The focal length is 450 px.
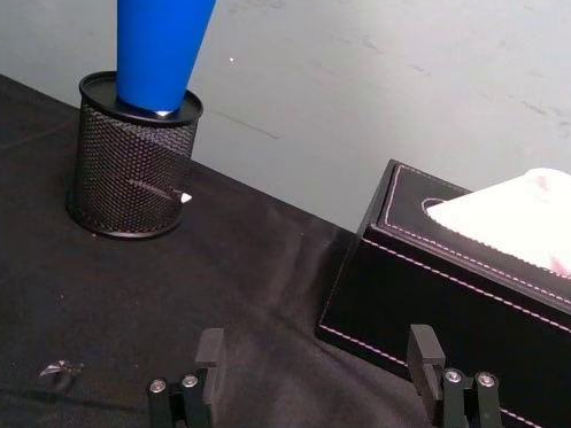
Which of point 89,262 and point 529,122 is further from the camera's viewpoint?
point 529,122

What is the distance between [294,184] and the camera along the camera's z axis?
73.2 cm

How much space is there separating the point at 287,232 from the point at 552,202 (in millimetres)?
205

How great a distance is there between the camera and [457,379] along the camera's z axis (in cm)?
13.9

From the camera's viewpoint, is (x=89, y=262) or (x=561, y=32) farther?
(x=561, y=32)

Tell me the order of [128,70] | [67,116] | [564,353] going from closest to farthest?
[564,353] → [128,70] → [67,116]

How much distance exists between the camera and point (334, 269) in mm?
377

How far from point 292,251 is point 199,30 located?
188 millimetres

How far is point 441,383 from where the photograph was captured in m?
0.141

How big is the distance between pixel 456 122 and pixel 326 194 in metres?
0.221

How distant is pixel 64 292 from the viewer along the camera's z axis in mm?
276

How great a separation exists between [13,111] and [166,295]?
0.914ft

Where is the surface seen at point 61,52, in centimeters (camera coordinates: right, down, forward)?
(-39.5, -28.6, 78.0)

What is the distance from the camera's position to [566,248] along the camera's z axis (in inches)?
11.13

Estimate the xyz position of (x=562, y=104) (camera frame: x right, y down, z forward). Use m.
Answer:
(0.347, -0.137, 0.558)

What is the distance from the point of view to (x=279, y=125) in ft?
2.291

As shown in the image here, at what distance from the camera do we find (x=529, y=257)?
0.285m

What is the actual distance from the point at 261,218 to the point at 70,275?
0.170 meters

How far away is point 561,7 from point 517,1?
1.89 inches

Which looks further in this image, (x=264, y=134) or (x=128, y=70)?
(x=264, y=134)

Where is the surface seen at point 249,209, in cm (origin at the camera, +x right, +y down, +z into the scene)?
(-3.3, -0.4, 41.5)

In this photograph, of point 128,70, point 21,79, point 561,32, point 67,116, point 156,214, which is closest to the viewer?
point 128,70

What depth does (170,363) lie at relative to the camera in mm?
257
